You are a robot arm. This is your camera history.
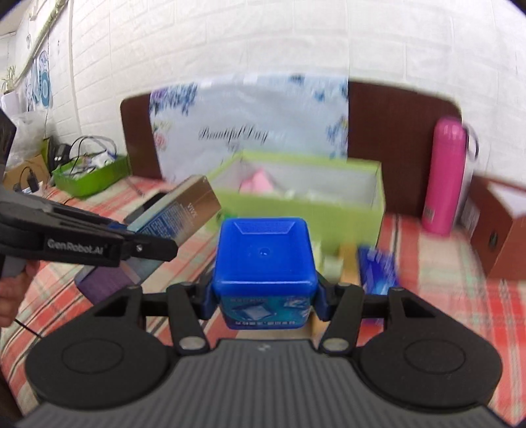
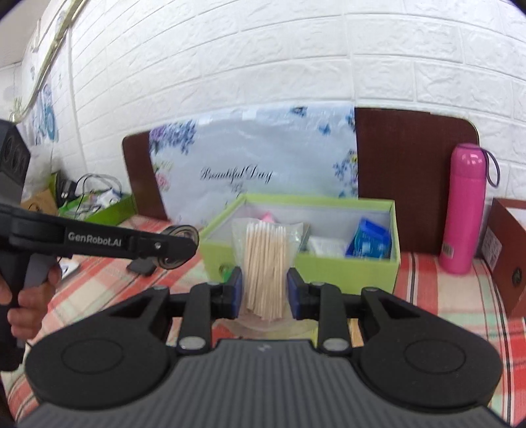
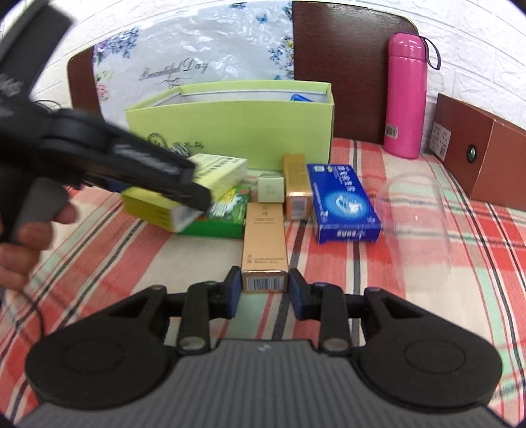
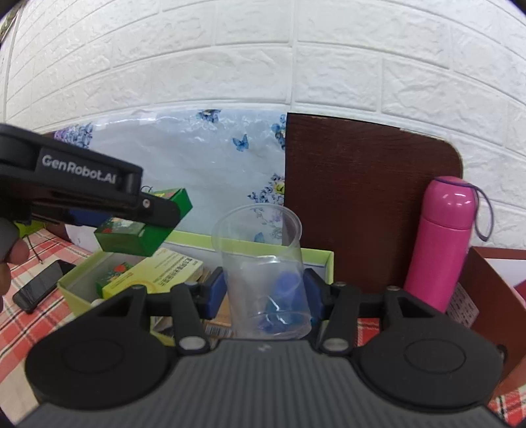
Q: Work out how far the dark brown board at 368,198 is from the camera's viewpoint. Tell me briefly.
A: Roughly 10.0 in from the viewpoint.
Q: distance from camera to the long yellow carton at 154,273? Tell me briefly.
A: Close to 10.0 in.
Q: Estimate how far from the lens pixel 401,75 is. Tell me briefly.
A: Around 8.5 in.
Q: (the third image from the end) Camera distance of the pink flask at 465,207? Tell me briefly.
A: I'd estimate 10.4 in.
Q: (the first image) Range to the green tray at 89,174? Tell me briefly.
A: It's about 23.2 in away.
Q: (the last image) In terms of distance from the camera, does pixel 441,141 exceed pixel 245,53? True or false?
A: false
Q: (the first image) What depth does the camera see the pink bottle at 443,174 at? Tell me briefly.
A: Somewhere near 12.4 in.
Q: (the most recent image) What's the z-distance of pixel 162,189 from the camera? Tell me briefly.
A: Depth: 12.5 in.
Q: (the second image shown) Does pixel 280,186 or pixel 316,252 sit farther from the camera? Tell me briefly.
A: I'd go with pixel 280,186.
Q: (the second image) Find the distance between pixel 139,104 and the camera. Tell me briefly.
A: That's 22.1 in.
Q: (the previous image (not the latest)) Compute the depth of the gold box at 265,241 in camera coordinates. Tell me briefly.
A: Maybe 6.3 in.
